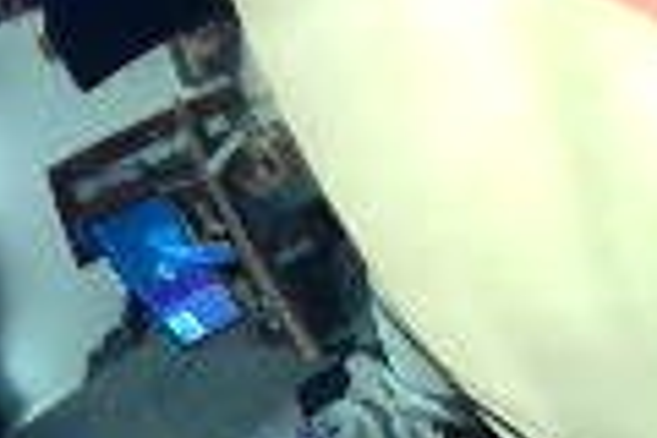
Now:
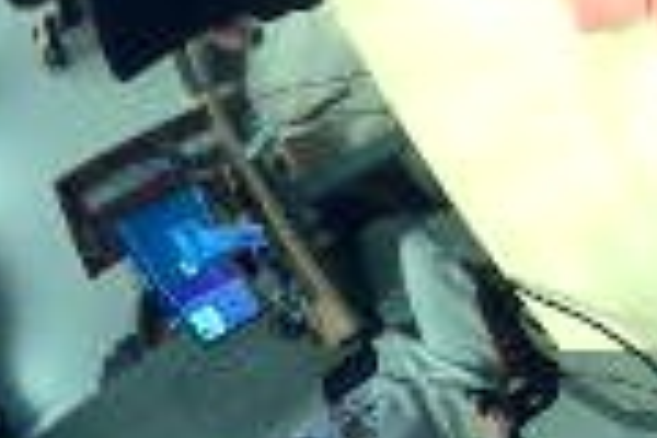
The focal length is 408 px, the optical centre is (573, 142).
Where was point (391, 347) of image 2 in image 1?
[361, 369]
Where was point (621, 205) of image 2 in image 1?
[548, 346]
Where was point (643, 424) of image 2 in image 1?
out of view
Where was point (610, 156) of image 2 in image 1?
[528, 291]
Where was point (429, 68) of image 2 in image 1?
[327, 129]
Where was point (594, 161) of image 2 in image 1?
[509, 291]
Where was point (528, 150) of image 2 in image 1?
[435, 253]
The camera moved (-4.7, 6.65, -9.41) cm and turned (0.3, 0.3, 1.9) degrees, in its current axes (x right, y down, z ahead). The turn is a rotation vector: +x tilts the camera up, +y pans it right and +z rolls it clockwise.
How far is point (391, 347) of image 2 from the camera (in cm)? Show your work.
Same point in image 1: (361, 369)
Lens distortion: too large to triangulate
Depth by eye ≈ 107.9 cm
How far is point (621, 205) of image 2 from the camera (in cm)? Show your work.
Same point in image 1: (548, 346)
Lens distortion: too large to triangulate
Depth by eye ≈ 30.4 cm
